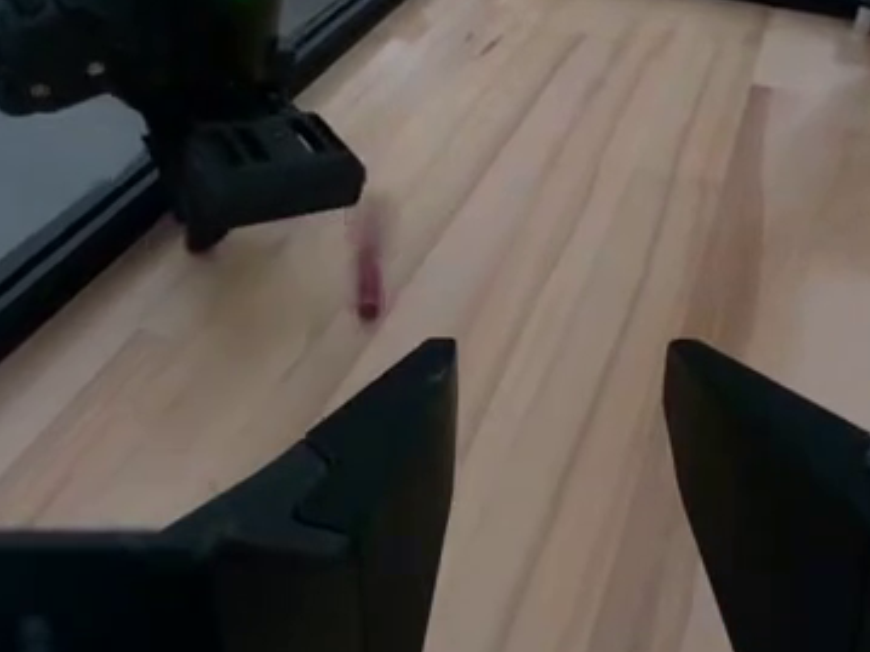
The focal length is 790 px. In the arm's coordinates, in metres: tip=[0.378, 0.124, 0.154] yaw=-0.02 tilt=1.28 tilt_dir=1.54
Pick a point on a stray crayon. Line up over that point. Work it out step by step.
Stray crayon: pixel (369, 284)
Going straight down, the gripper lands: below the picture
Gap right in the picture ≈ -0.069 m
Gap up in the picture ≈ 0.190 m
Picture right, in the arm's axes = (cos(yaw), sin(yaw)) = (cos(-0.02), sin(-0.02)) = (1.000, -0.020)
Picture up, in the arm's axes = (-sin(yaw), cos(yaw)) = (0.020, 1.000)
Move = gap right · picture right + gap up · picture up = -0.069 · (1.000, -0.020) + 0.190 · (0.020, 1.000) = (-0.065, 0.191) m
New position = tip + move = (0.378, 0.124) + (-0.065, 0.191) = (0.313, 0.315) m
Distance to move = √((-0.065)² + 0.191²) = 0.202 m
Lined up already (within 0.02 m)? 0.202 ≥ 0.02, so no
